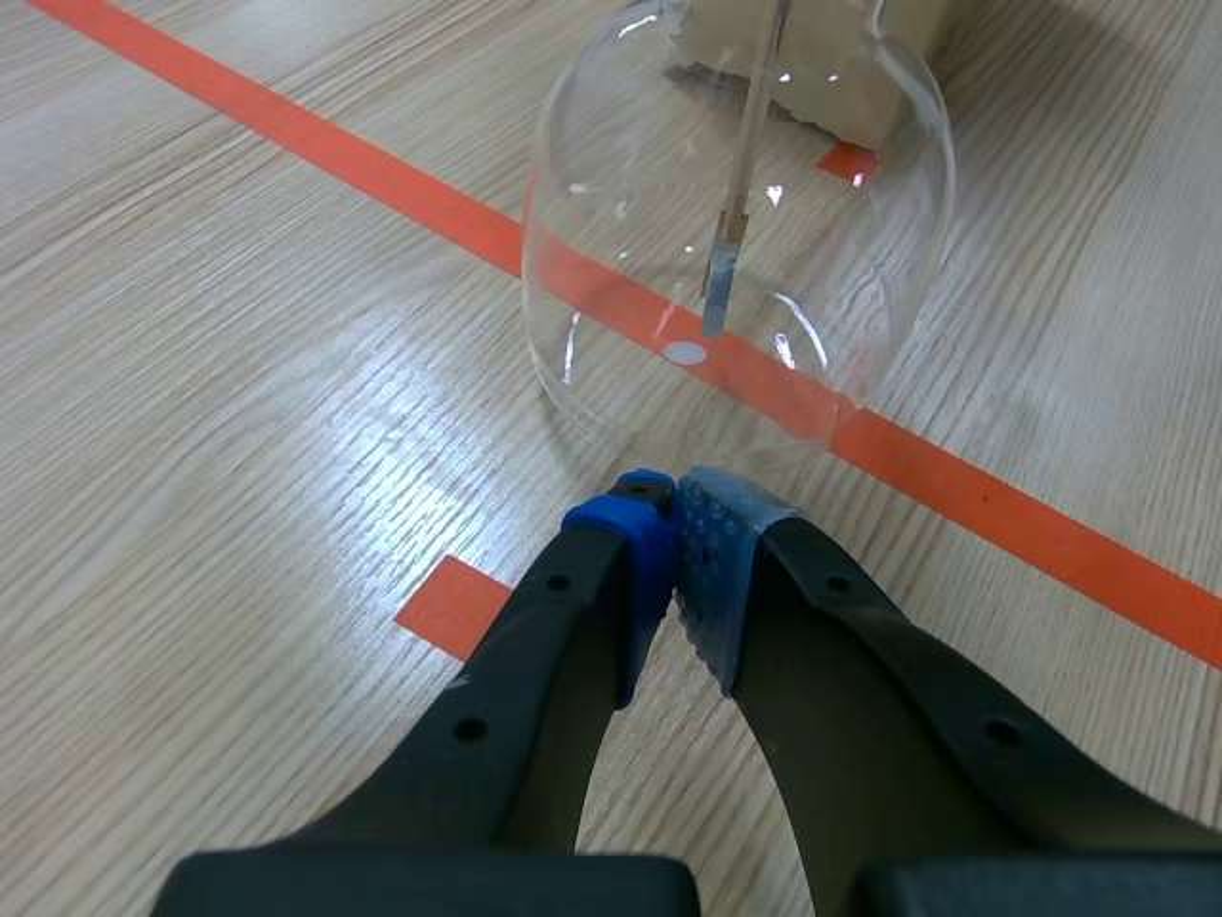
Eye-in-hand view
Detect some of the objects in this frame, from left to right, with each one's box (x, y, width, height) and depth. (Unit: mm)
1. clear glass bowl: [523, 0, 432, 472], 258 mm
2. brown cardboard box: [674, 0, 281, 151], 266 mm

